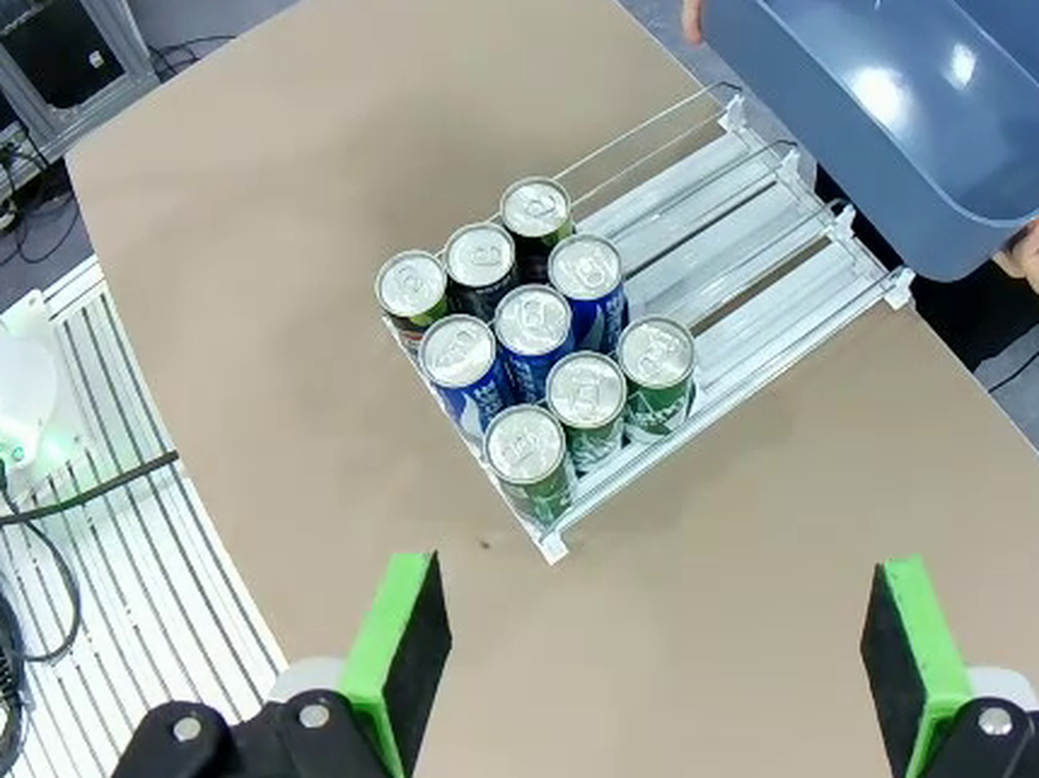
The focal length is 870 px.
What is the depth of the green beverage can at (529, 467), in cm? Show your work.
Actual size ≈ 4.7 cm
Endpoints: (498, 482), (566, 451)
Apparent size = √((566 − 498)² + (482 − 451)²) = 75 px
Depth = focal length × actual size ÷ apparent size = 870 × 4.7 ÷ 75 = 54.5 cm
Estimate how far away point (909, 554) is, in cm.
65.2
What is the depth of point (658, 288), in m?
0.734
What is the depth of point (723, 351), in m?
0.712
